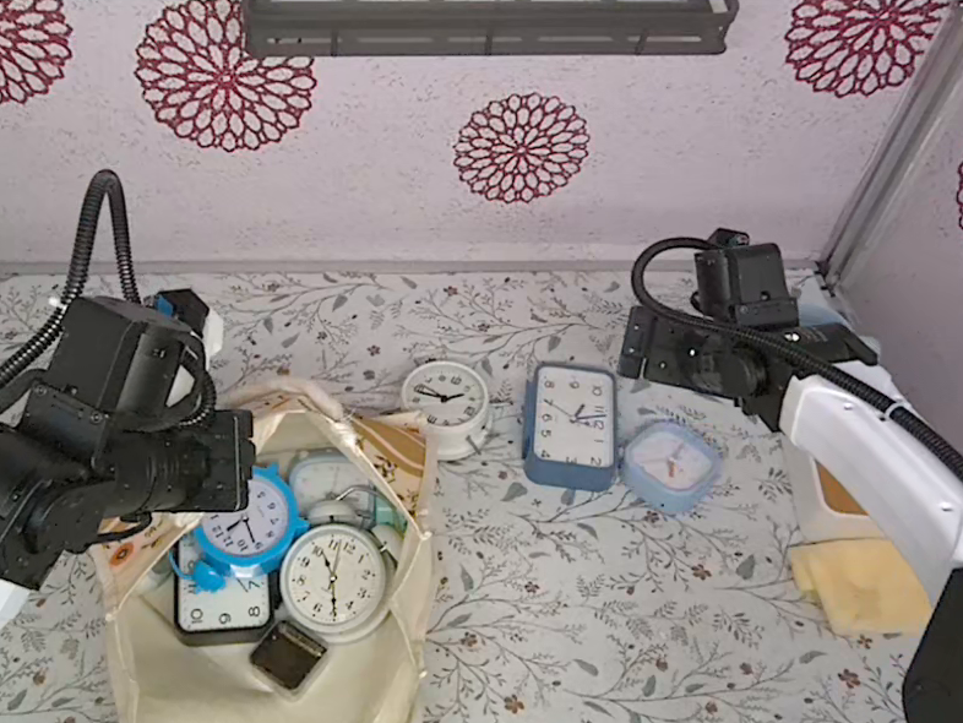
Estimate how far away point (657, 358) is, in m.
0.818
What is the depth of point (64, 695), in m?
0.874
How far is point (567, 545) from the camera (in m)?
0.975
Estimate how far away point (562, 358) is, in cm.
114.4
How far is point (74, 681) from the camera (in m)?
0.882
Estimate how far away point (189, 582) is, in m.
0.888
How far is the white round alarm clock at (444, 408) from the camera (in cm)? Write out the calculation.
Edges: (444, 360), (444, 457)
True span ≈ 11.4 cm
Span in pixels = 457 - 360 = 97 px
Focal length ≈ 910 px
Distance = focal length * true span / span in pixels = 910 * 11.4 / 97 = 106.9 cm
